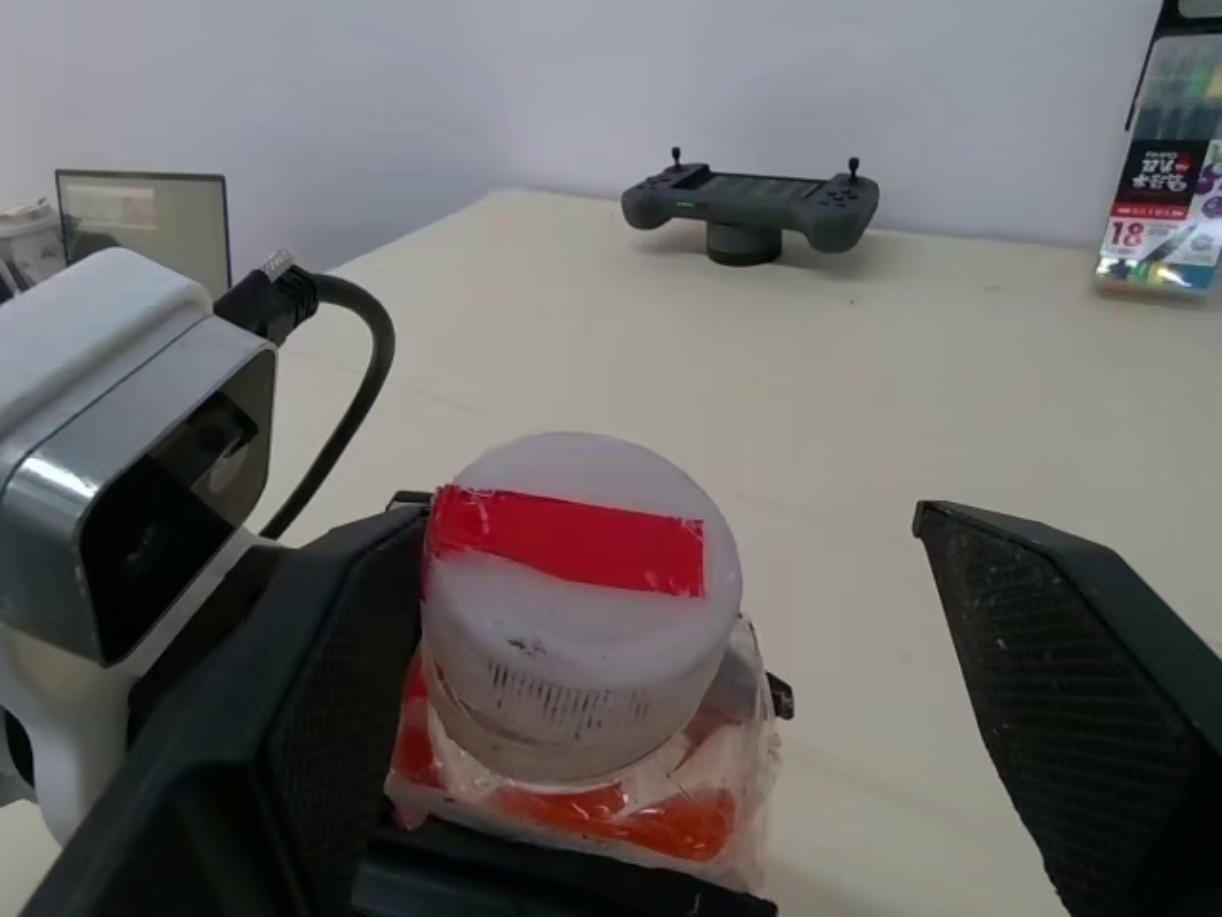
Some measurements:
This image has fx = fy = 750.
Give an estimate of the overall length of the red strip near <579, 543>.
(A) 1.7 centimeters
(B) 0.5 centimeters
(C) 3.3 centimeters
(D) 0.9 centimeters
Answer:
(C)
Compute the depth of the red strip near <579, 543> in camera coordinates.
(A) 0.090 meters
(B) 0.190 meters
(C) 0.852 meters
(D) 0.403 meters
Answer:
(A)
